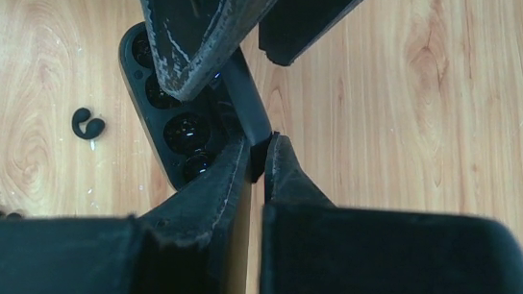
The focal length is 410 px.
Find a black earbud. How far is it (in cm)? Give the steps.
Location: (95, 127)
Edges: (73, 115), (99, 135)
Size in the image = √((99 − 73)² + (135 − 115)²) = 33 px
True size ≈ 2.6 cm
Depth = focal length × true size ÷ size in the image = 410 × 2.6 ÷ 33 = 32.3 cm
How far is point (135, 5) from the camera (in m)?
0.37
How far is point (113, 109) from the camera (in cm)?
35.2
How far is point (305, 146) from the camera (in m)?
0.40
